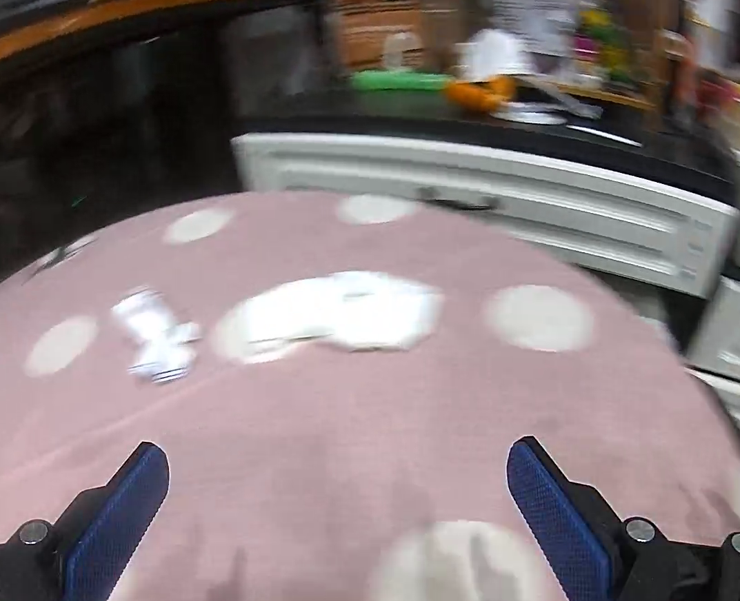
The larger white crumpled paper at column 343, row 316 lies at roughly 11 inches from the camera.
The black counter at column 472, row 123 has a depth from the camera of 21 inches.
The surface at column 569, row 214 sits 20 inches from the camera.
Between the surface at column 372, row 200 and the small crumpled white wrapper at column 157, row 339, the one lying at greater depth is the surface at column 372, row 200.
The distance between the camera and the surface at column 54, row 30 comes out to 13 inches.
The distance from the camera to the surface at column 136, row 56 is 40 inches.
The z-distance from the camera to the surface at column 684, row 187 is 17 inches.
